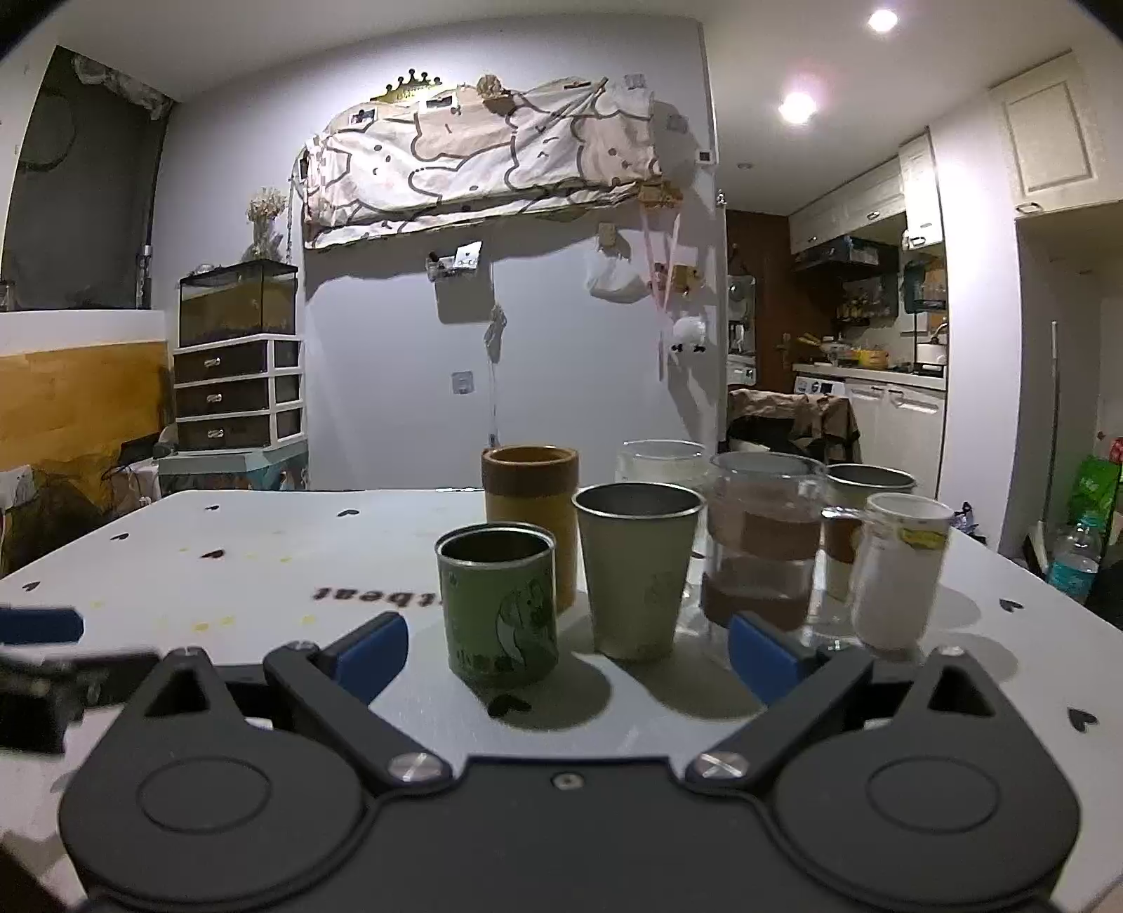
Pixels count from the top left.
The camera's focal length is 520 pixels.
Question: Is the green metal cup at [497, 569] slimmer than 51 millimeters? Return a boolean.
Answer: False

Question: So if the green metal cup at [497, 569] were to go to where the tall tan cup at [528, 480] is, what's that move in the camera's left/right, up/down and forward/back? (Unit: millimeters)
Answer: Right 10 millimeters, then up 49 millimeters, then forward 79 millimeters.

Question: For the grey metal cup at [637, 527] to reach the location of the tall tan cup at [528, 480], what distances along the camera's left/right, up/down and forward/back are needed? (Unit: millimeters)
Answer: Left 66 millimeters, then up 27 millimeters, then forward 70 millimeters.

